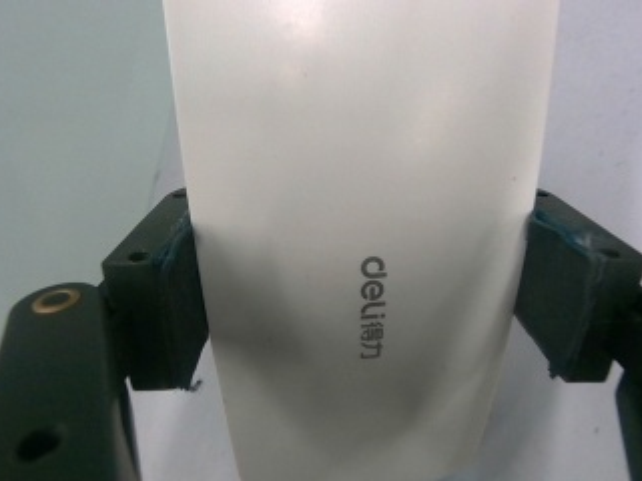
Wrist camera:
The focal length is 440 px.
Prompt: Has the white eraser at (360,201) got more than 1 in of space between it and the camera?
Options: Yes | No
Response: Yes

Prompt: Has the point at (243,359) got more than 2.3 in of space between it and the camera?
Options: No | Yes
Response: Yes

Prompt: Has the point at (79,163) got more than 4 in of space between it and the camera?
Options: No | Yes
Response: Yes

Prompt: Has the point at (602,177) got more than 3 in of space between it and the camera?
Options: Yes | No
Response: Yes

